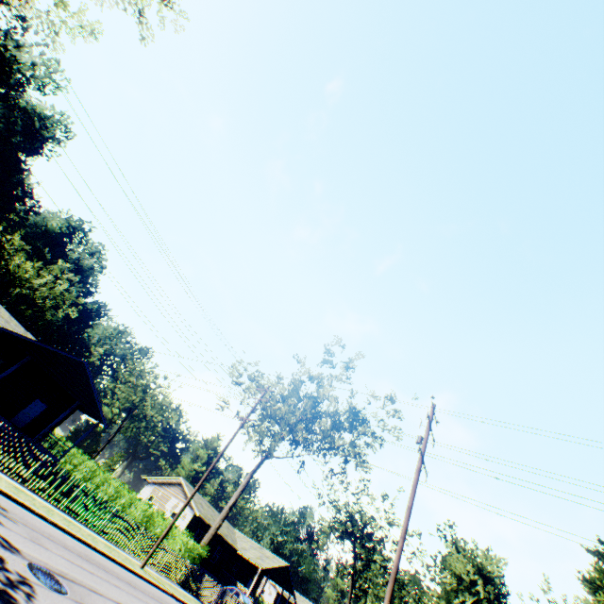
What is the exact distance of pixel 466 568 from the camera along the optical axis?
1028cm

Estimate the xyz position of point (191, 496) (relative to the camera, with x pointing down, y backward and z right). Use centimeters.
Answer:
(1131, -1753, -644)

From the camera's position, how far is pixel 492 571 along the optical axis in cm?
1001

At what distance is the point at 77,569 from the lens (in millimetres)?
8742

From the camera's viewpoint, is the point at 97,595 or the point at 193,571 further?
the point at 193,571

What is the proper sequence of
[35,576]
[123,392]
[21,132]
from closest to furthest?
[35,576] < [21,132] < [123,392]

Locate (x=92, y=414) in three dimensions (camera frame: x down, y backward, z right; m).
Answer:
(9.25, -24.77, -17.14)

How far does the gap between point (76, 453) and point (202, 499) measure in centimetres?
1682

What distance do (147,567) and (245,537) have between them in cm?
3442

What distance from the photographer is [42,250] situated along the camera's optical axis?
211ft

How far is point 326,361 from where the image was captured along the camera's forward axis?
28219 mm

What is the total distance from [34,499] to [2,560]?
8.01 m

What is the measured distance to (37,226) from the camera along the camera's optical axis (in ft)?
225

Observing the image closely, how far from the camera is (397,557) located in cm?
1084

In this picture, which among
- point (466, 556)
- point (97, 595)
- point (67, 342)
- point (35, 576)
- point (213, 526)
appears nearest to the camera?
point (35, 576)

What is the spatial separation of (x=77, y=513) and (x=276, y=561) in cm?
3558

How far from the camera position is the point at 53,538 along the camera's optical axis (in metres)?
9.77

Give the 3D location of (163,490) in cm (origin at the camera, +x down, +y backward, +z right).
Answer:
(2431, -3900, -1785)

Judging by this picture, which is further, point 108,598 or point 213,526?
point 213,526

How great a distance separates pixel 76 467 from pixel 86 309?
158 feet

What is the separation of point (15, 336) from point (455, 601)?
28136mm

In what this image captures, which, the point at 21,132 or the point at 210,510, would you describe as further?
the point at 21,132

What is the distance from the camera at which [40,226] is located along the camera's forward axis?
6850cm
